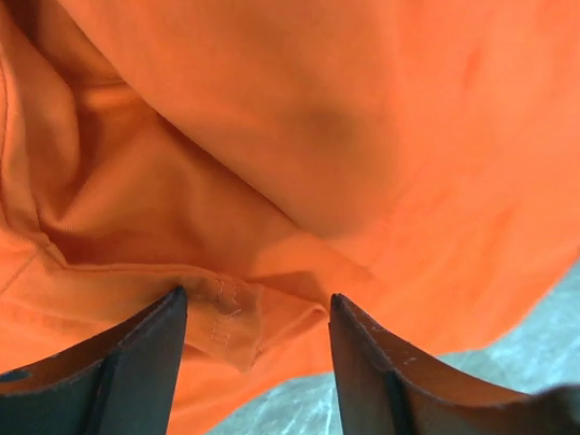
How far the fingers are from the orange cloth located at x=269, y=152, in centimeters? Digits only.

5.2

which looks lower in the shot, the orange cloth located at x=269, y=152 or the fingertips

the fingertips

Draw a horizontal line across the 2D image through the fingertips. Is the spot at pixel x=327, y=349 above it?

no

